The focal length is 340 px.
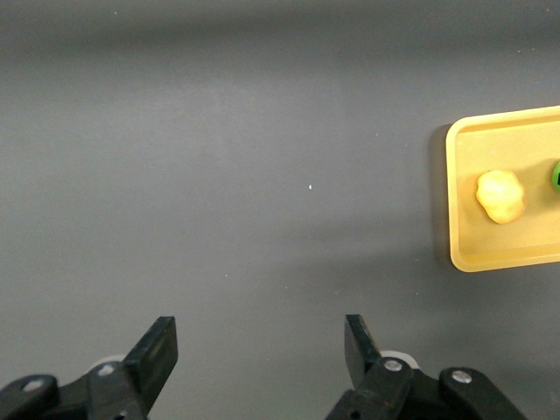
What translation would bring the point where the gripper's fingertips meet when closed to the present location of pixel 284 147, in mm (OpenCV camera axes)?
(14, -175, 415)

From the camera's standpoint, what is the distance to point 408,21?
550 mm

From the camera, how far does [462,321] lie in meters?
0.629

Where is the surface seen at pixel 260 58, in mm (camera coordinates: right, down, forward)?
(-37, -256, 557)

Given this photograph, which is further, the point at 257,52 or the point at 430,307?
the point at 430,307

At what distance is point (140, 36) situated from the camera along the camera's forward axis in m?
0.549

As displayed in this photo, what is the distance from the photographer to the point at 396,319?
0.627 meters

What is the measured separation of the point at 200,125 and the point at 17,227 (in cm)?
37.4

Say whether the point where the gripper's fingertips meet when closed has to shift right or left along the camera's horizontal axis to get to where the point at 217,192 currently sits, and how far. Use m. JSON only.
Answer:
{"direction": "left", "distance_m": 0.103}

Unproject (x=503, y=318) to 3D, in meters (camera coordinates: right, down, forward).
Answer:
(0.413, 0.195, 0.629)

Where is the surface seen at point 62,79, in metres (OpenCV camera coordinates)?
(-0.366, -0.224, 0.558)

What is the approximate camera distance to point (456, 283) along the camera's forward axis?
24.33 inches

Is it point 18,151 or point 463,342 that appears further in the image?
point 463,342

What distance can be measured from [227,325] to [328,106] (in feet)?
1.410

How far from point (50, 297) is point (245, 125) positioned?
1.550ft

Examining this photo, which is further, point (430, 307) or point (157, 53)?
point (430, 307)

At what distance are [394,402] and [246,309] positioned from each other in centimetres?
55.7

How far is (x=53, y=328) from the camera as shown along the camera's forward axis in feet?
2.043

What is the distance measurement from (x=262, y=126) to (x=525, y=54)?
0.453 m

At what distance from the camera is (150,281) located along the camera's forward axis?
61.2 cm

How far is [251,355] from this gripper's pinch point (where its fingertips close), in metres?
0.515

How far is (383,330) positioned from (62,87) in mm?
705

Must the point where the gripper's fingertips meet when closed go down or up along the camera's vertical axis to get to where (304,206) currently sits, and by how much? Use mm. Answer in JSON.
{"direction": "up", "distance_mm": 76}

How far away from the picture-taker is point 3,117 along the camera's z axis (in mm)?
566

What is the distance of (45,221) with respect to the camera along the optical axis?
0.593 m
